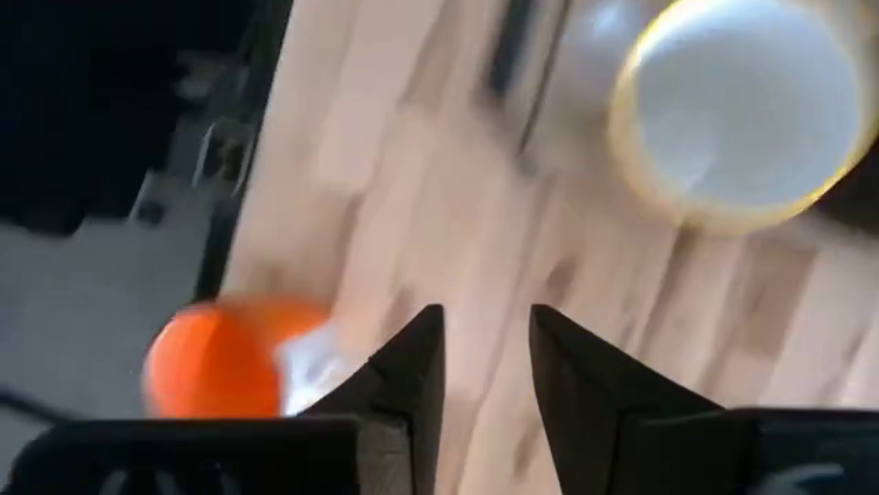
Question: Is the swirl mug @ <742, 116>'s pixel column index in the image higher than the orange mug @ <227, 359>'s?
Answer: yes

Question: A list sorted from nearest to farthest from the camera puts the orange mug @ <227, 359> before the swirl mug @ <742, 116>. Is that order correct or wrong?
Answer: wrong

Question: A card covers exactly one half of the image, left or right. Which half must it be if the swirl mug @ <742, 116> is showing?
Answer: left

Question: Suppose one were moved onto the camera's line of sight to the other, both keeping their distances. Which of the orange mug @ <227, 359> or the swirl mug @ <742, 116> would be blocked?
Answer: the orange mug

